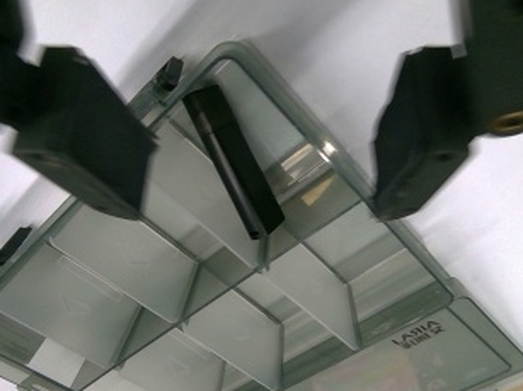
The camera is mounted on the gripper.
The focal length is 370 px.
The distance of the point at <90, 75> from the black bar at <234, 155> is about 0.07m.
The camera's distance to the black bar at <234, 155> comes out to 0.14m.
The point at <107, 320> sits 0.19m from the camera.
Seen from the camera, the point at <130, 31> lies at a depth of 0.14m.
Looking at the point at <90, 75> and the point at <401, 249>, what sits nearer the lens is the point at <90, 75>.
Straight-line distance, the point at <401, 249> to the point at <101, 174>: 0.15m.
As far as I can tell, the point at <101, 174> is 0.08m from the camera.
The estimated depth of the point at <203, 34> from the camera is 0.14m.
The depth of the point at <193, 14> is 0.14m.
